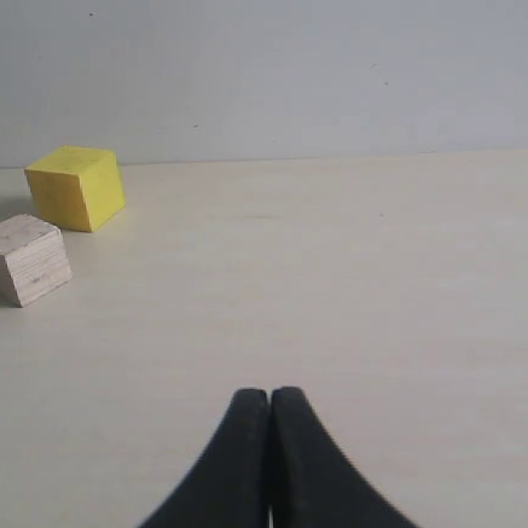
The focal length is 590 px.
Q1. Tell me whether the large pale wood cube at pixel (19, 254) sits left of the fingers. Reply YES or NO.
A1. YES

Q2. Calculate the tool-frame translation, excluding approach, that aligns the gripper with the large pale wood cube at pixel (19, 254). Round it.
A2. You'd move 0.18 m left and 0.08 m down.

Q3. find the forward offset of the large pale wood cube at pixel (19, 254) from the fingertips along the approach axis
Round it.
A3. Around 0.33 m forward.

